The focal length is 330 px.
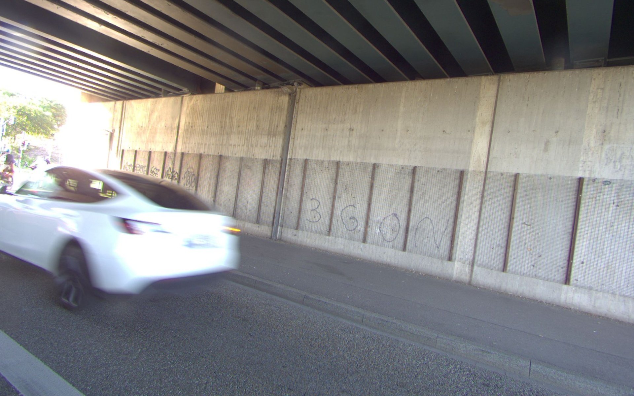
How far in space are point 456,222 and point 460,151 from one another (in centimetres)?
155

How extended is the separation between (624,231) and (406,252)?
3986 mm

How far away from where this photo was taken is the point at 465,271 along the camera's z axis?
7.23m

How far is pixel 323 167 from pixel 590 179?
5891 millimetres

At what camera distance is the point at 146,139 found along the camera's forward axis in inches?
544

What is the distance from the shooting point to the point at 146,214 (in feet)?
11.5

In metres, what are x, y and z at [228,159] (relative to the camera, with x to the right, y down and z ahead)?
(-3.10, -1.55, 11.18)

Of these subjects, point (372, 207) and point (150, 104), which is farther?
point (150, 104)

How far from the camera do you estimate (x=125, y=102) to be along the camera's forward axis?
14.9 metres

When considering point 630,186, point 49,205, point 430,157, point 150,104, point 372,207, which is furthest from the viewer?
point 150,104

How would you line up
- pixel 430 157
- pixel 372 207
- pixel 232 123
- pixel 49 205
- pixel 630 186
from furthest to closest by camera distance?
pixel 232 123 > pixel 372 207 > pixel 430 157 > pixel 630 186 > pixel 49 205

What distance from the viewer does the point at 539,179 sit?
21.6ft

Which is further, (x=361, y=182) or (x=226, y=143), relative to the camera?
(x=226, y=143)

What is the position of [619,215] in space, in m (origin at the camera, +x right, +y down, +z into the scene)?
(5.48, 0.16, 5.94)

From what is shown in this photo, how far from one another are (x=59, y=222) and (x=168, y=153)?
384 inches

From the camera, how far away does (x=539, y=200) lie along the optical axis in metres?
6.57

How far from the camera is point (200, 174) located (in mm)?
11869

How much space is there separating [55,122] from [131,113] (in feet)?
246

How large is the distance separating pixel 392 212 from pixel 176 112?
9.56m

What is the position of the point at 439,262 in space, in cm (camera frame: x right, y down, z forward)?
(277, 123, 747)

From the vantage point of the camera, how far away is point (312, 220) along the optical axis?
9284 mm

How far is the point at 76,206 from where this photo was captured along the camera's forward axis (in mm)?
3885

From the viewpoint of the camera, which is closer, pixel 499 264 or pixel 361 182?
pixel 499 264
